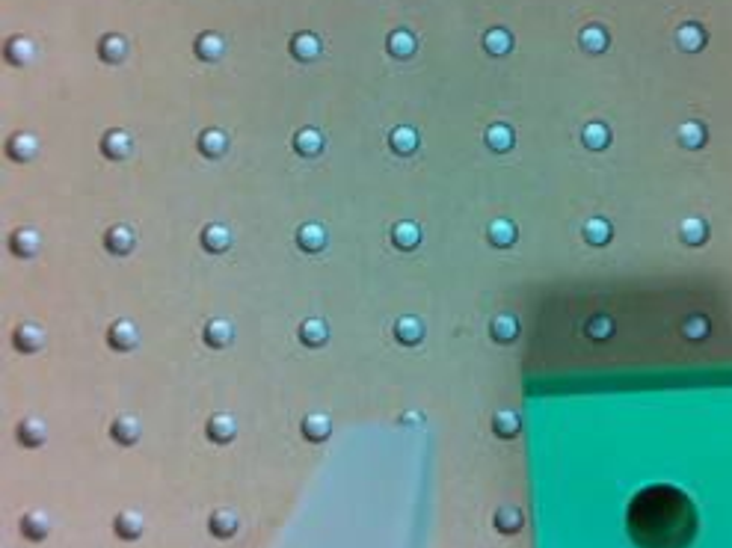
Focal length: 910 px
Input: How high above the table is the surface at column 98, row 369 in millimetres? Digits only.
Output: 0
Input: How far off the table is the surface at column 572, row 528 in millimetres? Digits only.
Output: 30
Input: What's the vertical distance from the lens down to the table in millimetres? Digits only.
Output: 233
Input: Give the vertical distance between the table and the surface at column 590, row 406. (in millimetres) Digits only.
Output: 30
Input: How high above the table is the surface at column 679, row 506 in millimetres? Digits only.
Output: 18
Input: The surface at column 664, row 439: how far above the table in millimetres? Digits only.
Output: 30
